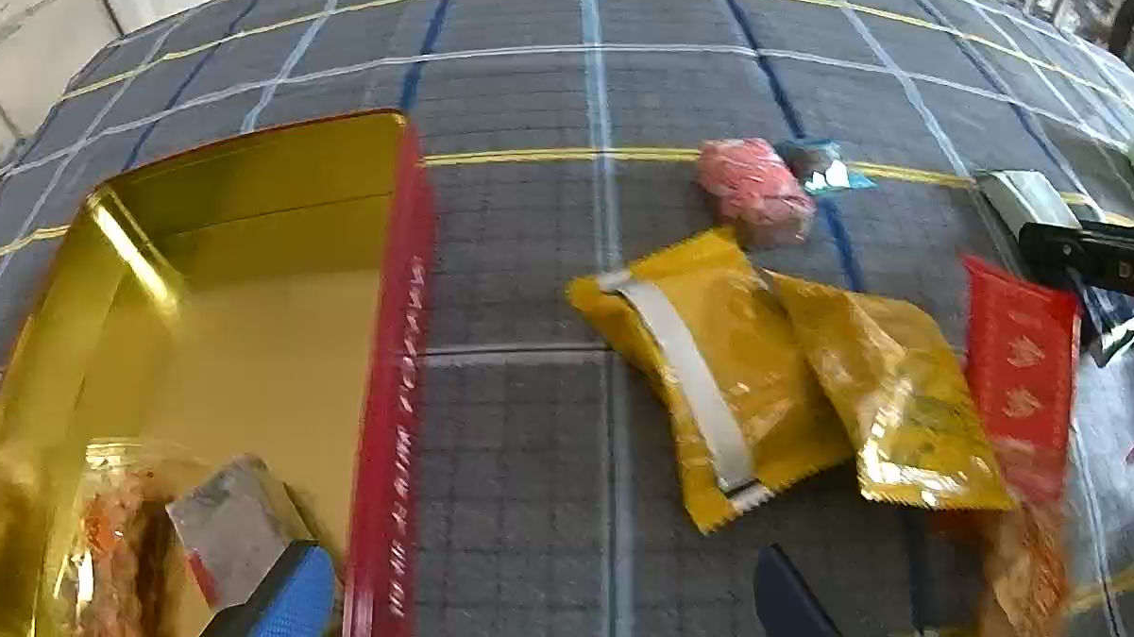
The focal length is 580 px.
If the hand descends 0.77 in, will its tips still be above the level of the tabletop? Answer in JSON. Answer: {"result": true}
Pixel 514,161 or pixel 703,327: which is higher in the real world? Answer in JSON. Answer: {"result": "pixel 703,327"}
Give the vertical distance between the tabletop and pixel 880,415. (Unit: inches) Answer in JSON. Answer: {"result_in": 2}
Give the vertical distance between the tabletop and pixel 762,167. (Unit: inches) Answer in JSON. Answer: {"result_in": 1}
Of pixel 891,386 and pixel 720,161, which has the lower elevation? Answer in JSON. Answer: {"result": "pixel 720,161"}
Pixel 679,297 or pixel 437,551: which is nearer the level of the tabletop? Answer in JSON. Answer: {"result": "pixel 437,551"}
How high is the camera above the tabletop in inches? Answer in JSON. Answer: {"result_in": 7}
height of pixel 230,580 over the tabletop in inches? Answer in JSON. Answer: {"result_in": 1}
